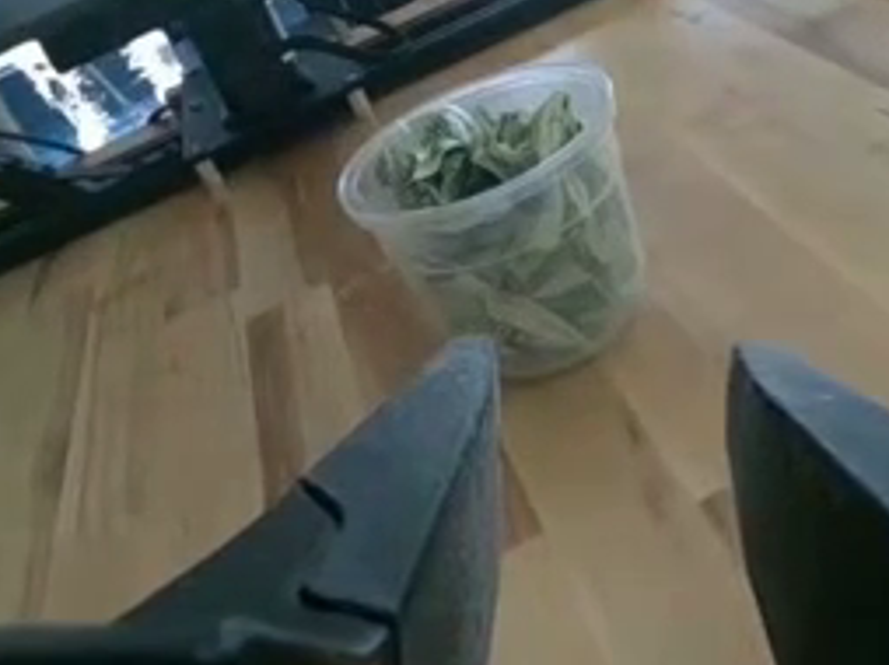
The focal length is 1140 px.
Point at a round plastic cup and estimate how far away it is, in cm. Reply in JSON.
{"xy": [519, 257], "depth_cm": 38.7}
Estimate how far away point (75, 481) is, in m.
0.476
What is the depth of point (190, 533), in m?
0.414
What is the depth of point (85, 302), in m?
0.633
